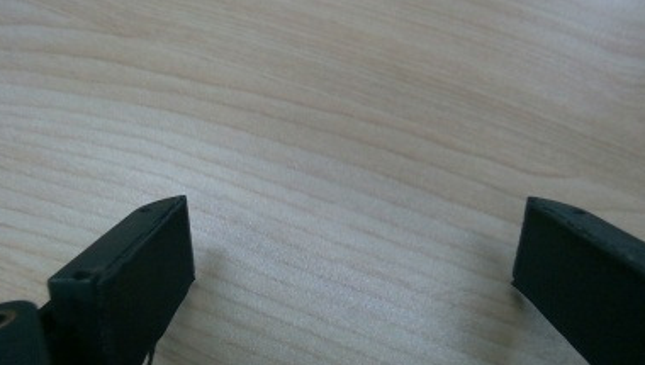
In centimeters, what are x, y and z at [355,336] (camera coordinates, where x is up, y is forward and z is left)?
(-4.1, 9.6, -0.9)

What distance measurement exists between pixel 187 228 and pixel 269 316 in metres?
0.033

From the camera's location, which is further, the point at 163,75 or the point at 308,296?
the point at 163,75

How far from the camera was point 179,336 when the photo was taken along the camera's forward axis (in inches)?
3.76

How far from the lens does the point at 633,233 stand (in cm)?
11.0

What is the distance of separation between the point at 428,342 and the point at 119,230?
0.259 ft

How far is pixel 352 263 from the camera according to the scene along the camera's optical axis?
104mm

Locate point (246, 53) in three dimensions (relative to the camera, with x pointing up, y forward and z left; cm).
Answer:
(4.9, 13.9, 2.8)

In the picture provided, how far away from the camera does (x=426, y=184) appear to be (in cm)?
11.5

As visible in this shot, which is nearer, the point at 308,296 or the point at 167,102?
the point at 308,296

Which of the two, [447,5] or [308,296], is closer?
[308,296]

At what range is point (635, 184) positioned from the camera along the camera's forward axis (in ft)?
0.383

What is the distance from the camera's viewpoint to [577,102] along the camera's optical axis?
13.0 cm

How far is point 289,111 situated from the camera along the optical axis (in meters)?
0.127

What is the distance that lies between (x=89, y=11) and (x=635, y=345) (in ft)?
0.642

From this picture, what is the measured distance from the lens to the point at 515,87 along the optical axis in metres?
0.133

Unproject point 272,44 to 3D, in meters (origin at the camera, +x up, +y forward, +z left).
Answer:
(0.052, 0.141, 0.019)

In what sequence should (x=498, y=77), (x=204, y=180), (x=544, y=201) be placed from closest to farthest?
(x=544, y=201), (x=204, y=180), (x=498, y=77)

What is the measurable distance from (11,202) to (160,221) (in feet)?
0.239

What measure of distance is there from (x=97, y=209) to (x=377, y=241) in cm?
8.4

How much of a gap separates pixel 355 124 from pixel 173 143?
0.198 ft

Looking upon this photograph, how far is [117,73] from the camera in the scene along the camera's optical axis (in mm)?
134

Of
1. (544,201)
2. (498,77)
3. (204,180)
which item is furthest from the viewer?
(498,77)
